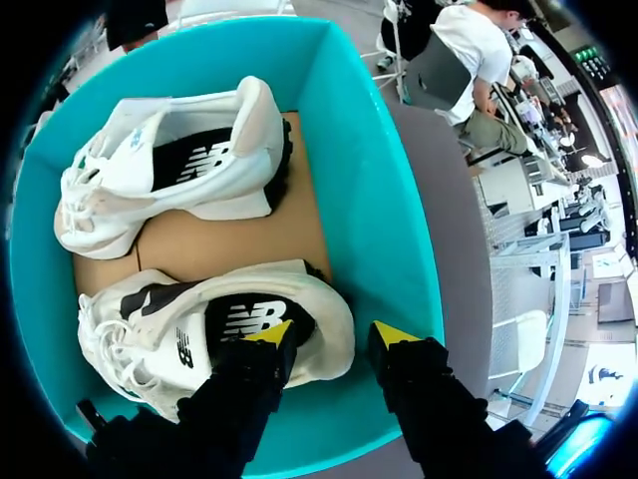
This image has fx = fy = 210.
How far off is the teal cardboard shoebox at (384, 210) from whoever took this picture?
11.3 cm or so.

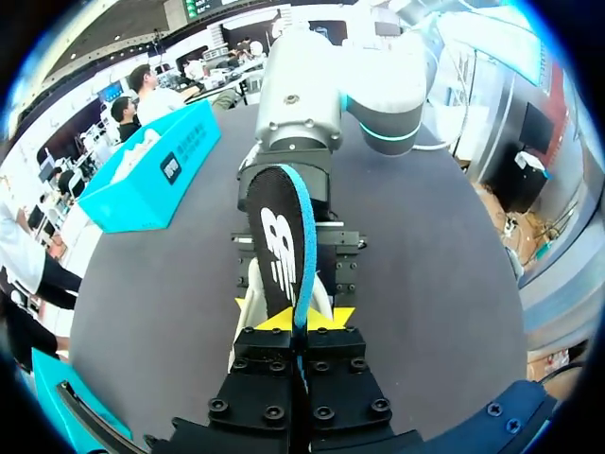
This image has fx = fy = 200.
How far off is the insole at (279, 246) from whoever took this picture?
11.0 cm or so.

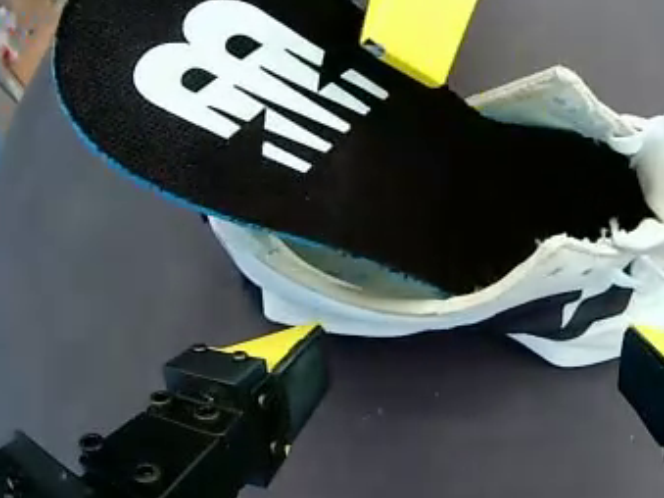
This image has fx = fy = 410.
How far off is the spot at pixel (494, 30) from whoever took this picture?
24.9 cm or so.

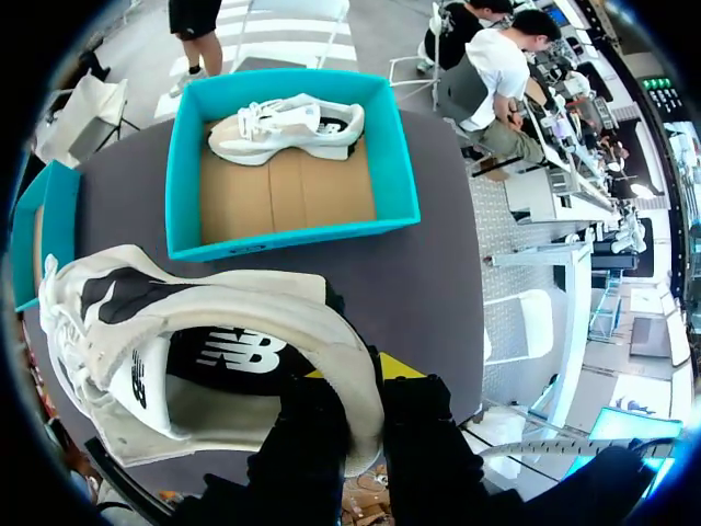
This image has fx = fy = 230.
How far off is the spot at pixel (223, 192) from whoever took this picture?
35.2 cm or so.

